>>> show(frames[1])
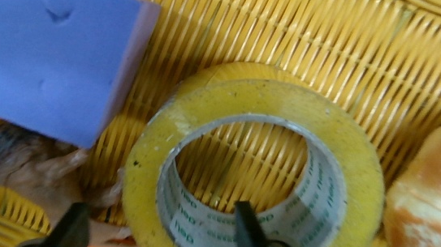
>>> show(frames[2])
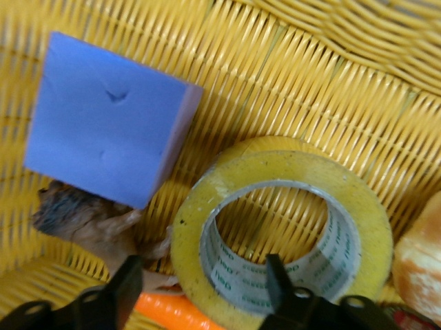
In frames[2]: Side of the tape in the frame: right.
